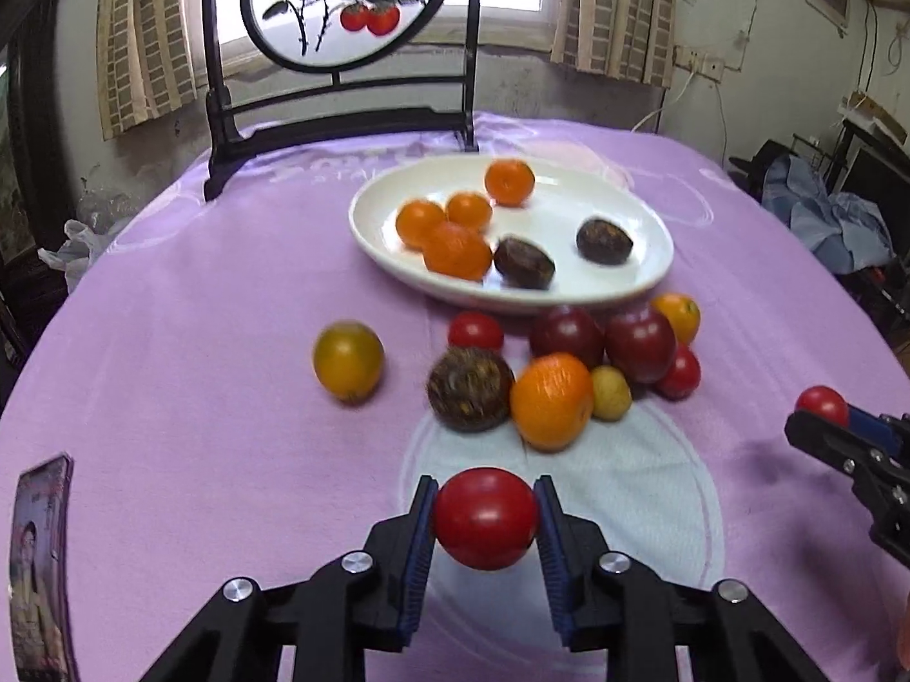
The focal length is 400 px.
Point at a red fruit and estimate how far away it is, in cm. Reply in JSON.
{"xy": [484, 512], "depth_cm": 9.9}
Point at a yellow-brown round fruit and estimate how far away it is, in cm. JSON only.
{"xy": [348, 355], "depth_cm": 18.3}
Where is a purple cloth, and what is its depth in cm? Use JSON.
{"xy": [219, 465], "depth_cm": 17.0}
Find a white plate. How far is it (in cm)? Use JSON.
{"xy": [566, 195], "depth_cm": 35.4}
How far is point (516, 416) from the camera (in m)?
0.175
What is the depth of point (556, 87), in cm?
87.9
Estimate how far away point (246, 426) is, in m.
0.186
